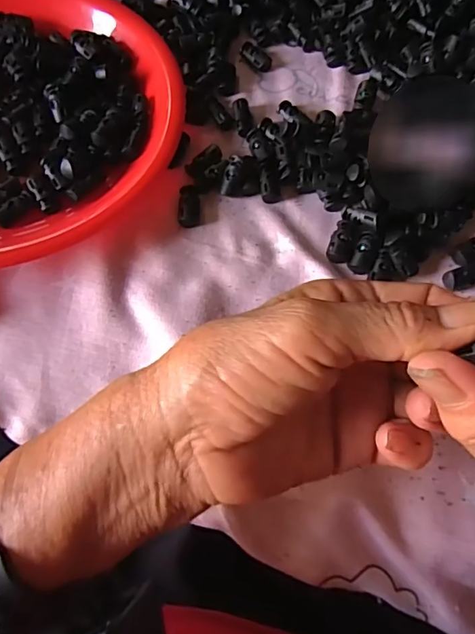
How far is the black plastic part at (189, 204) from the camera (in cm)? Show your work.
Opposite edges: (189, 185), (189, 228)
Real size ≈ 2.9 cm
Size in the image = 228 − 185 = 43 px
Focal length ≈ 490 px
Depth = focal length × real size ÷ size in the image = 490 × 2.9 ÷ 43 = 33.0 cm
